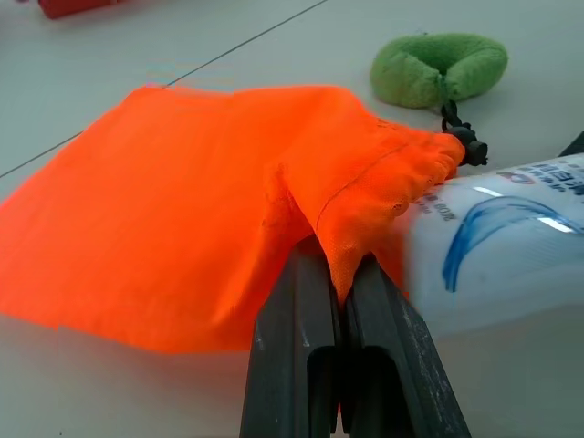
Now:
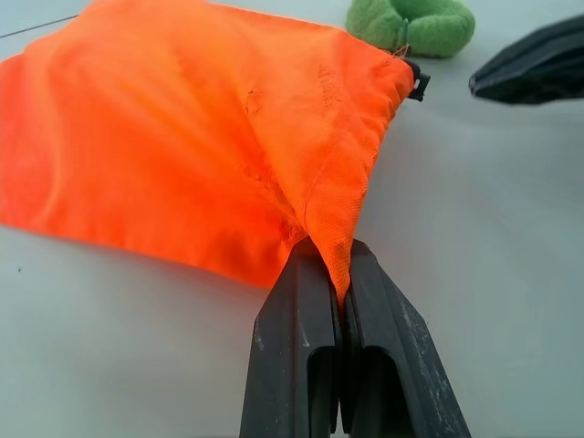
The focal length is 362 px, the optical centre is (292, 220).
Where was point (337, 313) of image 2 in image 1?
on the gripper
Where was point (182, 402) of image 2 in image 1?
out of view
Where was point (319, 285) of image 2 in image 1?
on the gripper
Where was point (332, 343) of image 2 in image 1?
on the gripper
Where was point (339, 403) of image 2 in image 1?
on the gripper
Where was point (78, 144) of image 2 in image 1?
[102, 263]
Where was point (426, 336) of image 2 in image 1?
on the gripper
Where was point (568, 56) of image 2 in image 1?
out of view
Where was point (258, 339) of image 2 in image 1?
on the gripper
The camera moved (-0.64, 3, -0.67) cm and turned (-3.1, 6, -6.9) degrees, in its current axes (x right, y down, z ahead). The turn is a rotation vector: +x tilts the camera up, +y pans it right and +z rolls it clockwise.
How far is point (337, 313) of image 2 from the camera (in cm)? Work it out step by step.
Same point in image 1: it moves with the camera, so can't triangulate
Estimated depth ≈ 6.8 cm
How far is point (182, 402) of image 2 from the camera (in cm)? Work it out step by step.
Same point in image 1: out of view, so can't triangulate
Estimated depth ≈ 10.3 cm
